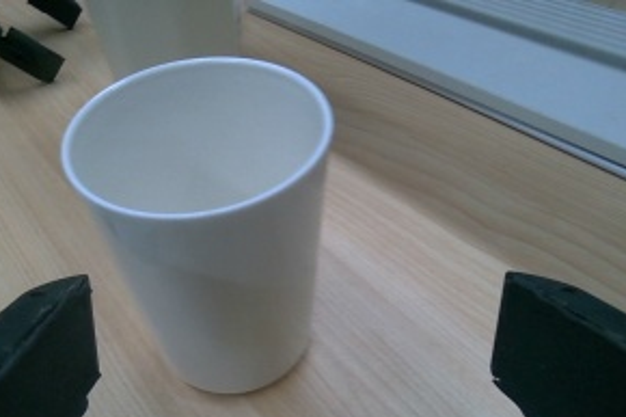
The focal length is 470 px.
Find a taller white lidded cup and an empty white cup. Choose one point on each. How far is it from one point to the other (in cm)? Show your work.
Taller white lidded cup: pixel (165, 33), depth ≈ 22.1 cm
Empty white cup: pixel (208, 217), depth ≈ 10.6 cm
Offset across the image ≈ 10.2 cm
Depth offset = 22.1 − 10.6 = 11.5 cm
Total distance = √(offset across the image² + depth offset²) = √(10.2² + 11.5²) = 15.4 cm
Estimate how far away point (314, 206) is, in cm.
12.5
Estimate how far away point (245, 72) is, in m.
0.145
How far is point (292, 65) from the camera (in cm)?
34.5
